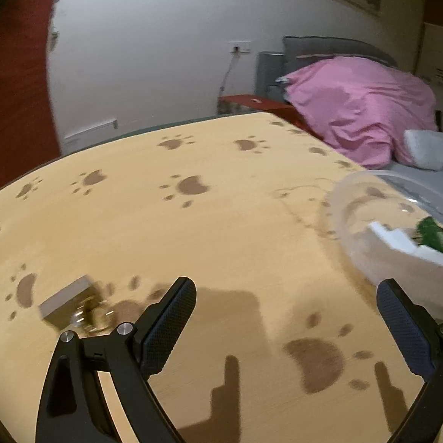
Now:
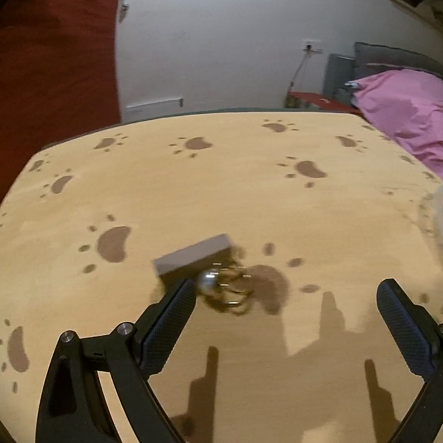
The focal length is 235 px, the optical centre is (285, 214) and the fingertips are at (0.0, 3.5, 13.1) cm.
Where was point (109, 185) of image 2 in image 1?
[24, 234]
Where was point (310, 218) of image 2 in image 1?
[180, 242]
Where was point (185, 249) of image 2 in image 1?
[57, 294]
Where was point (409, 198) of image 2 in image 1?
[309, 196]
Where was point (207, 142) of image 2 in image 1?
[102, 174]
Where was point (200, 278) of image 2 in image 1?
[72, 319]
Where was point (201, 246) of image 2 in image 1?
[68, 290]
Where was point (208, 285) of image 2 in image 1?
[79, 326]
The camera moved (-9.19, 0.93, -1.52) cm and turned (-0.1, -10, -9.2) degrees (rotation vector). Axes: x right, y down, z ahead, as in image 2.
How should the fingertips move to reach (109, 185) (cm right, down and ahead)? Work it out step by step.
In image 1: (24, 234)
Lens distortion: too large to triangulate
Depth ≈ 22.5 cm
Right of the camera ≈ -21.5 cm
Down from the camera ≈ -3.5 cm
Offset = (right, down, depth) − fingertips = (-21.5, -3.5, 22.5) − (0.0, 3.5, 13.1) = (-21.5, -7.0, 9.4) cm
Between the fingers? no
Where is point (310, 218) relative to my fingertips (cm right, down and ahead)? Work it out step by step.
In image 1: (180, 242)
Lens distortion: too large to triangulate
Depth ≈ 23.8 cm
Right of the camera = (x − centre x) × depth ÷ focal length = (310 − 285) × 23.8 ÷ 235 = 2.5 cm
Down from the camera = (y − centre y) × depth ÷ focal length = (218 − 214) × 23.8 ÷ 235 = 0.4 cm
Offset = (right, down, depth) − fingertips = (2.5, 0.4, 23.8) − (0.0, 3.5, 13.1) = (2.5, -3.1, 10.7) cm
Between the fingers? no
